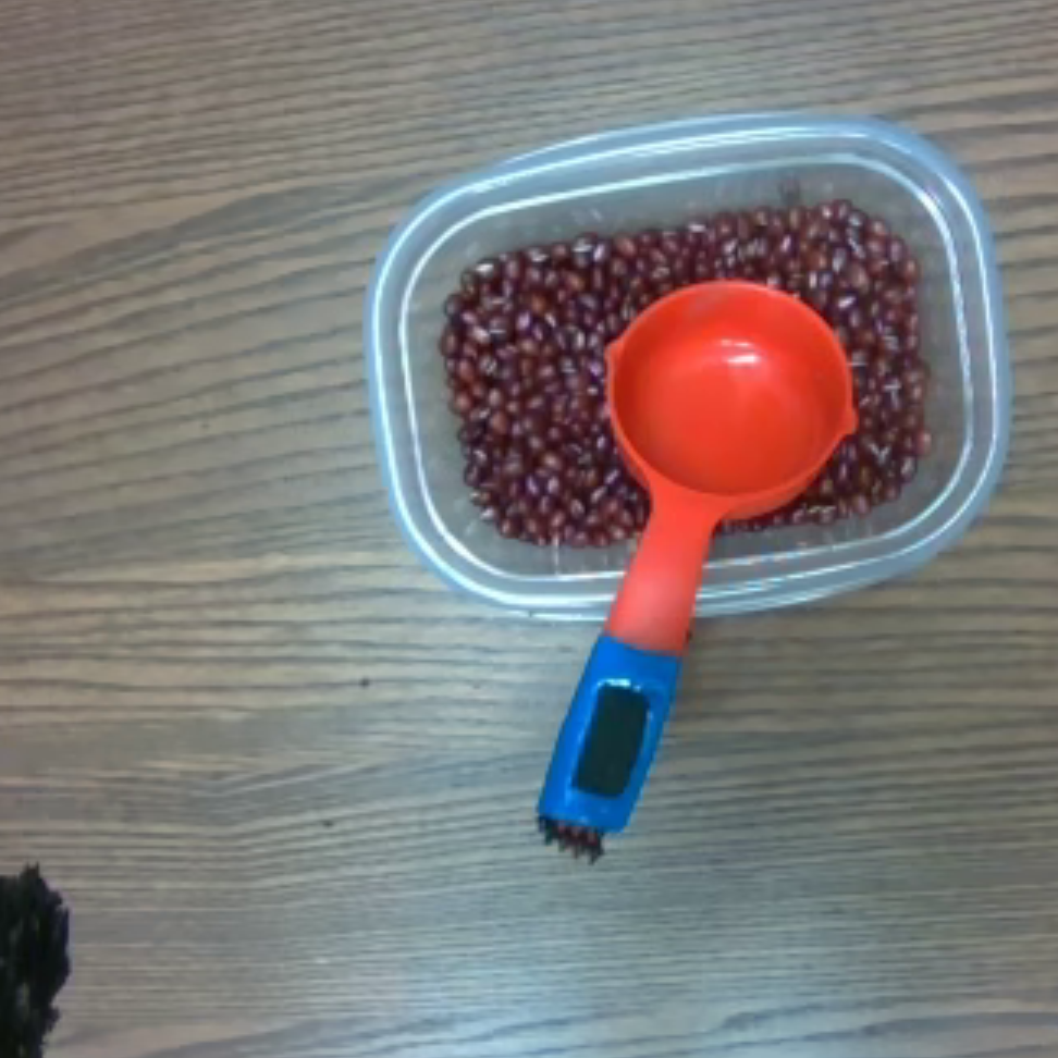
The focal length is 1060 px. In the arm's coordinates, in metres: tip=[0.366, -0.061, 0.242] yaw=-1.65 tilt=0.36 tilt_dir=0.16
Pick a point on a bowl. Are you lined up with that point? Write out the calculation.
Bowl: at (644, 177)
Spot straight below the gripper: (653, 635)
Gap right in the picture ≈ -0.003 m
Gap up in the picture ≈ 0.114 m
Picture right, in the arm's axes = (cos(yaw), sin(yaw)) = (cos(-1.65), sin(-1.65)) = (-0.079, -0.997)
Picture up, in the arm's axes = (-sin(yaw), cos(yaw)) = (0.997, -0.079)
Move = gap right × picture right + gap up × picture up = -0.003 × (-0.079, -0.997) + 0.114 × (0.997, -0.079) = (0.114, -0.006) m
Target = tip + move = (0.366, -0.061) + (0.114, -0.006) = (0.480, -0.067) m
Distance to move = √(0.114² + (-0.006)²) = 0.114 m
Lined up (within 0.02 m)? 0.114 ≥ 0.02, so no
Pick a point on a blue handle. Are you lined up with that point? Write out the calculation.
Blue handle: at (609, 742)
Spot straight below the gripper: (653, 635)
Gap right in the picture ≈ -0.010 m
Gap up in the picture ≈ -0.025 m
Picture right, in the arm's axes = (cos(yaw), sin(yaw)) = (cos(-1.65), sin(-1.65)) = (-0.079, -0.997)
Picture up, in the arm's axes = (-sin(yaw), cos(yaw)) = (0.997, -0.079)
Move = gap right × picture right + gap up × picture up = -0.010 × (-0.079, -0.997) + (-0.025) × (0.997, -0.079) = (-0.024, 0.012) m
Target = tip + move = (0.366, -0.061) + (-0.024, 0.012) = (0.342, -0.049) m
Distance to move = √((-0.024)² + 0.012²) = 0.027 m
Lined up (within 0.02 m)? 0.027 ≥ 0.02, so no
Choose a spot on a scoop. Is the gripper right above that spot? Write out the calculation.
Scoop: at (733, 373)
Spot straight below the gripper: (653, 635)
Gap right in the picture ≈ 0.020 m
Gap up in the picture ≈ 0.066 m
Picture right, in the arm's axes = (cos(yaw), sin(yaw)) = (cos(-1.65), sin(-1.65)) = (-0.079, -0.997)
Picture up, in the arm's axes = (-sin(yaw), cos(yaw)) = (0.997, -0.079)
Move = gap right × picture right + gap up × picture up = 0.020 × (-0.079, -0.997) + 0.066 × (0.997, -0.079) = (0.064, -0.025) m
Target = tip + move = (0.366, -0.061) + (0.064, -0.025) = (0.430, -0.086) m
Distance to move = √(0.064² + (-0.025)²) = 0.069 m
Lined up (within 0.02 m)? 0.069 ≥ 0.02, so no
